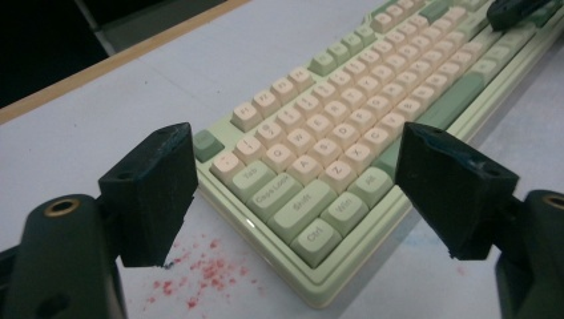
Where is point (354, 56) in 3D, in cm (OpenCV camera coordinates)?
(6.5, -9.2, 25.6)

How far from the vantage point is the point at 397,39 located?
0.829 ft

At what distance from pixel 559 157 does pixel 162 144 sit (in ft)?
0.793

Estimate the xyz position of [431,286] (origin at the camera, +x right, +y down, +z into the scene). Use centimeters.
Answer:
(7.9, 6.7, 15.1)

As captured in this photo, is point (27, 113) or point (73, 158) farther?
point (27, 113)

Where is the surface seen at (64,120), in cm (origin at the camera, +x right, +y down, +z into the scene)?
(-23.9, -4.3, 31.6)

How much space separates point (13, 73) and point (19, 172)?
155.9 centimetres

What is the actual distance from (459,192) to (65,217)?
10.0 cm

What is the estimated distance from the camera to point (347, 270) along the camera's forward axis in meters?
0.148

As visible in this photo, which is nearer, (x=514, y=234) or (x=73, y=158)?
(x=514, y=234)

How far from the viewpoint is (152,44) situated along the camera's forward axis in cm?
45.5

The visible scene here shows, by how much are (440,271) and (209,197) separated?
5.79 inches

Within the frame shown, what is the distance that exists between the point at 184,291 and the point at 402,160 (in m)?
0.143

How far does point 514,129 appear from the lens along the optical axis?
0.210 meters

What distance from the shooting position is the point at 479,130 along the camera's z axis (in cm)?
21.5

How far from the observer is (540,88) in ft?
0.765

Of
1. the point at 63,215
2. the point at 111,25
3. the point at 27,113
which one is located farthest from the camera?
the point at 111,25

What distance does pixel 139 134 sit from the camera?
27.8cm

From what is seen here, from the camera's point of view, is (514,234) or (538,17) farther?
(538,17)

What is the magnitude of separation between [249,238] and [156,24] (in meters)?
1.699

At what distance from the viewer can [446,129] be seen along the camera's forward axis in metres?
0.195

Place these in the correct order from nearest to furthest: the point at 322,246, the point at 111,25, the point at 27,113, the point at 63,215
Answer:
the point at 63,215, the point at 322,246, the point at 27,113, the point at 111,25

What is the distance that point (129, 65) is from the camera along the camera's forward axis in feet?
1.248
